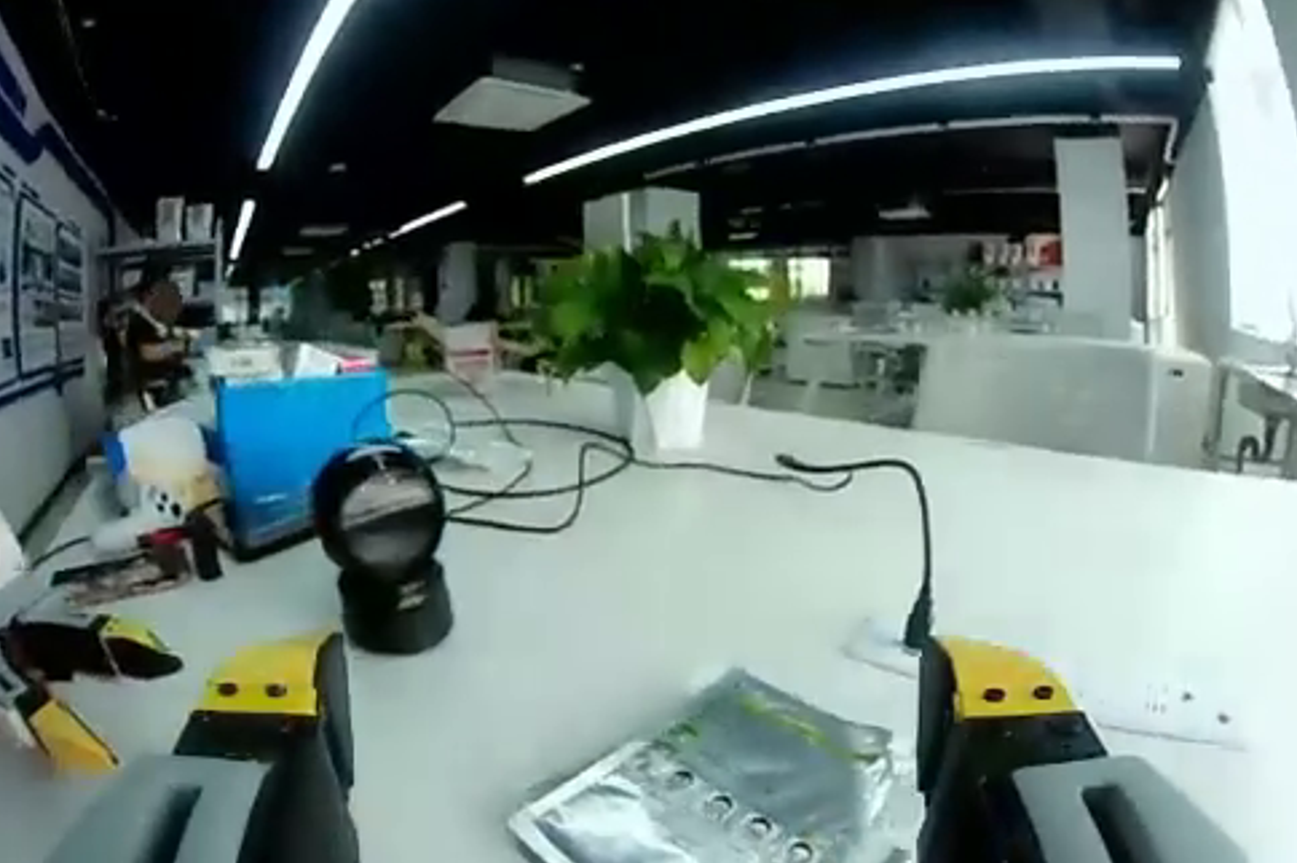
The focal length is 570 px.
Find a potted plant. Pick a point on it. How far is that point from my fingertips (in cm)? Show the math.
Where the fingertips would meet: at (704, 605), depth: about 12.8 cm
Potted plant: at (649, 317), depth: about 74.6 cm
Forward = object depth - fingertip depth = 74.6 - 12.8 = 61.8 cm
Right of the fingertips: about -2.0 cm
Down from the fingertips: about -12.9 cm
Total distance = sqrt(forward^2 + right^2 + down^2) = sqrt(61.8^2 + (-2.0)^2 + (-12.9)^2) = 63.2 cm
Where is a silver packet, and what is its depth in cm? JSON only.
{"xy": [703, 813], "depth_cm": 18.6}
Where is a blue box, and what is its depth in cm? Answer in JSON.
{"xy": [301, 438], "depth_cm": 56.5}
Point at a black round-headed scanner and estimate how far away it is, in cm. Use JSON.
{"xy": [381, 545], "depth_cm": 31.5}
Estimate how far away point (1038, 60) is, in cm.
263.5
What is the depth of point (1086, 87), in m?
2.963
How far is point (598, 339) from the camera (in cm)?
75.8
